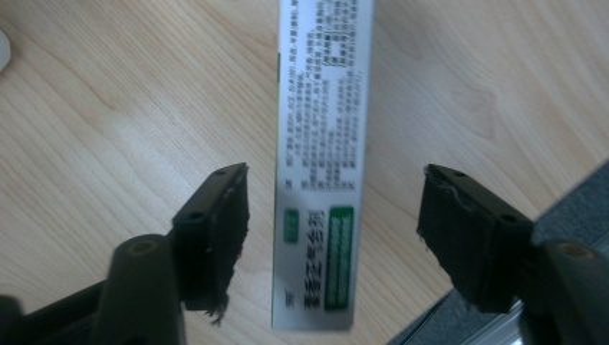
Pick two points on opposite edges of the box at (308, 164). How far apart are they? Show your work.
Real size ≈ 2.7 cm
Edge pixels: (276, 164), (363, 166)
Size in the image = √((363 − 276)² + (166 − 164)²) = 87 px
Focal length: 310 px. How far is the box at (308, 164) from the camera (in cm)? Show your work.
Distance from the camera = focal length × real size / size in the image = 310 × 2.7 / 87 = 9.6 cm
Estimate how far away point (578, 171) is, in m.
0.196
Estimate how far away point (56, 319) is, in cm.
6.1
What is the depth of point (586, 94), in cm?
18.8
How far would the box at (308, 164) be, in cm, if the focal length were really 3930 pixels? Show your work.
Distance from the camera = focal length × real size / size in the image = 3930 × 2.7 / 87 = 122.0 cm
